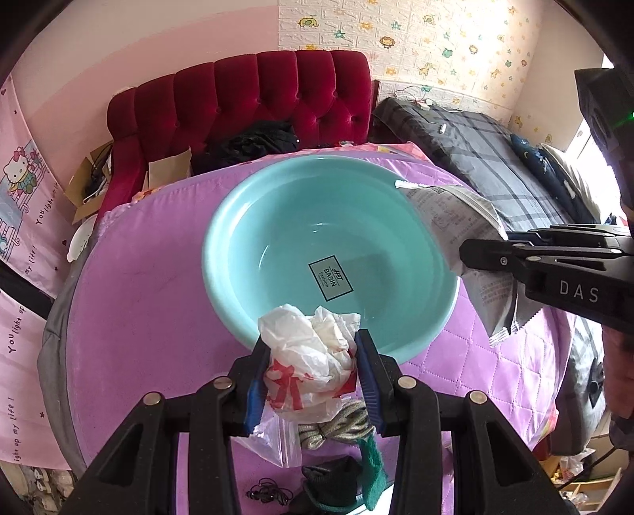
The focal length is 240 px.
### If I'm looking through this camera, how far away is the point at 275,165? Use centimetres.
28.9 centimetres.

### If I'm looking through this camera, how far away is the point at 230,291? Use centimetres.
22.0 centimetres.

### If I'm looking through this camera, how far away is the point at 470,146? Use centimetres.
94.6 centimetres.

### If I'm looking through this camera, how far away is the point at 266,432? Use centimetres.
19.5 centimetres.

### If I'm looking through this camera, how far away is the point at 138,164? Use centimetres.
77.5 centimetres.

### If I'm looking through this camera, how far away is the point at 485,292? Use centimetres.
12.9 centimetres.

